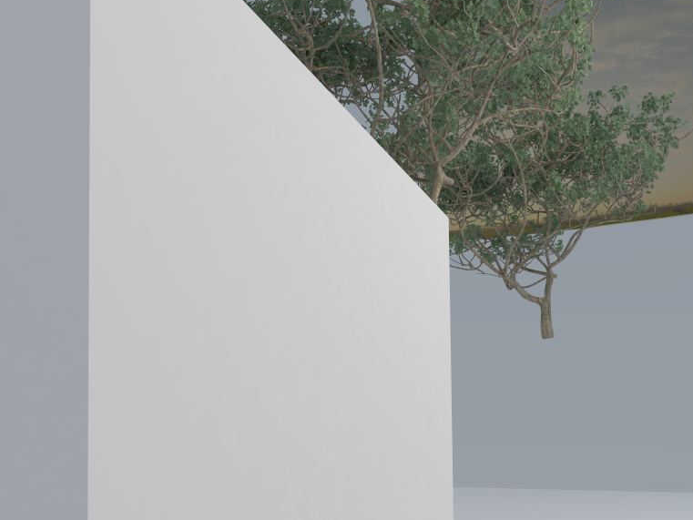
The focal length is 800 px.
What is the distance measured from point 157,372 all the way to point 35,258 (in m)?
0.40

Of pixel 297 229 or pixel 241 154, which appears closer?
pixel 241 154

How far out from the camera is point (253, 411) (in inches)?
100.0

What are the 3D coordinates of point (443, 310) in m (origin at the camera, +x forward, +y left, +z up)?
(5.57, -0.68, -0.35)

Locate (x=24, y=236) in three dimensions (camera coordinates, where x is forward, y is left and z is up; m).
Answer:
(1.86, 0.73, 0.05)

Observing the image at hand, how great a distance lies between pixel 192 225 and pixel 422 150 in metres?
6.59

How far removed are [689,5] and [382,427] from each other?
56.3 feet

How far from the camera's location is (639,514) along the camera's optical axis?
10.6 metres

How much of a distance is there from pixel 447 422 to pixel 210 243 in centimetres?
354

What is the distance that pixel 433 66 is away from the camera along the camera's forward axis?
23.5 ft

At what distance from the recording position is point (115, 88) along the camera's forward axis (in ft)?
6.42

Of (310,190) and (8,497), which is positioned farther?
(310,190)

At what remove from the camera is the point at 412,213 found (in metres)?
4.82

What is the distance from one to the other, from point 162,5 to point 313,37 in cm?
630

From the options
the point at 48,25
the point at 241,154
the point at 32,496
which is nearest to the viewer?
the point at 32,496

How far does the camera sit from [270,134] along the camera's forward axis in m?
2.83

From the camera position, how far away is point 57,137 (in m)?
1.87

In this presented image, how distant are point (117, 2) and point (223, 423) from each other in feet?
3.77

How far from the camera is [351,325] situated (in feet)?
11.7

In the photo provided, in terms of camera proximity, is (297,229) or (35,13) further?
(297,229)

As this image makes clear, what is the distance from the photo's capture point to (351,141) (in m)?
3.71

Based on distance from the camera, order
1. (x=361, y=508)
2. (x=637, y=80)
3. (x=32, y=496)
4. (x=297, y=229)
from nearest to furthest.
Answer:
(x=32, y=496) → (x=297, y=229) → (x=361, y=508) → (x=637, y=80)

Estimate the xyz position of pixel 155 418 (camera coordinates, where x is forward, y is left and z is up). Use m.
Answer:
(2.00, 0.48, -0.40)
